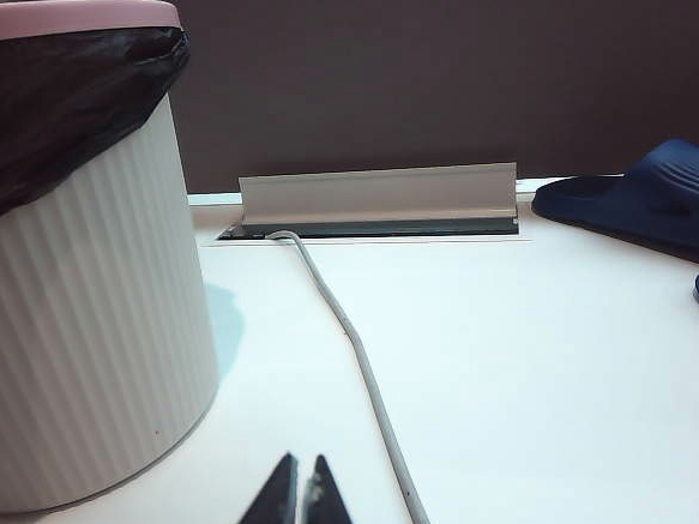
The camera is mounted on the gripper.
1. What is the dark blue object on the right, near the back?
It looks like a slip-on sandal or slide.
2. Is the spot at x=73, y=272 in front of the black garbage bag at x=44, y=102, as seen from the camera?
no
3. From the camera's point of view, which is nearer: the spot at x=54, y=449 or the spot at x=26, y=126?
The spot at x=26, y=126 is closer.
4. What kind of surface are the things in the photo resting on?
A smooth white surface
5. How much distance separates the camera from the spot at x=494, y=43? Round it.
Close to 63 cm.
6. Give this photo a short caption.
Grey cable running from a raised flap
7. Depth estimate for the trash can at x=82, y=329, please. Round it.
The trash can at x=82, y=329 sits about 29 cm away.
